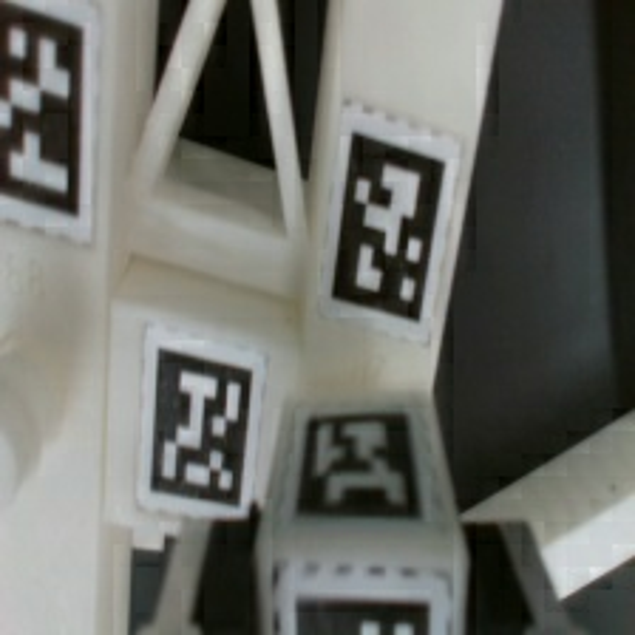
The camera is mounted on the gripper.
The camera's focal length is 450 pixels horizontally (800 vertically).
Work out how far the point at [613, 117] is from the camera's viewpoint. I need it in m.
0.20 meters
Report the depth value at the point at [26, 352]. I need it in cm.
9 centimeters
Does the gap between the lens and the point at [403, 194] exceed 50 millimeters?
Yes
